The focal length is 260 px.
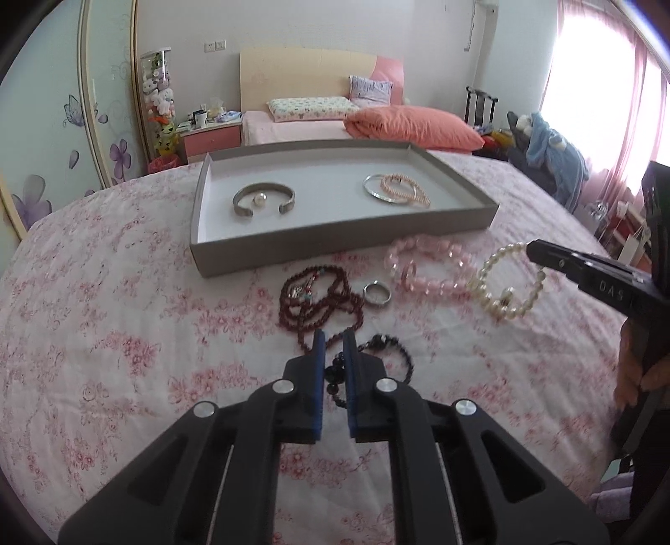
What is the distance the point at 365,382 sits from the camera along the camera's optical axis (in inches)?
3.21

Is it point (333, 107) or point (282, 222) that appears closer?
point (282, 222)

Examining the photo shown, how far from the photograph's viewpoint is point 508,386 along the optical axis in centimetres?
14.1

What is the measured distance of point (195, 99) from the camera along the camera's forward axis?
4.910 ft

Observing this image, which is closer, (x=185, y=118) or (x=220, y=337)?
(x=220, y=337)

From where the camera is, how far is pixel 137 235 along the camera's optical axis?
218 millimetres

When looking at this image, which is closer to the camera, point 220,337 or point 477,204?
point 220,337

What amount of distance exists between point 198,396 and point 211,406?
0.080 m

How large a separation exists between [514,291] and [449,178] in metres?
0.194

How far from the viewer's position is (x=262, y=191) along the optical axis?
0.917 feet

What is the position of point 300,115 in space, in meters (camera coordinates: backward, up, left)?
(-1.516, 1.081, 0.232)

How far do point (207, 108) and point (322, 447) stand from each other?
2.260 metres

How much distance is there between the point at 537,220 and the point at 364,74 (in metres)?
2.193

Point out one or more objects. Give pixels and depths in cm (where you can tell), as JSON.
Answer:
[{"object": "pink bead bracelet", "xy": [427, 268]}, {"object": "grey tray", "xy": [335, 239], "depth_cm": 20.6}, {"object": "silver ring", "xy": [377, 294]}, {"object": "black bead bracelet", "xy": [392, 348]}, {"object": "pink bead strand", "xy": [396, 189]}, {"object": "dark red bead string", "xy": [318, 300]}]

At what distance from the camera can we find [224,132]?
1536 millimetres

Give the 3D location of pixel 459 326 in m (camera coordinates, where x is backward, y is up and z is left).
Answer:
(-0.176, -0.040, -0.095)

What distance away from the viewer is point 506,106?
1.861 m

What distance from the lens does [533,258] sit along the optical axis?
0.165 meters
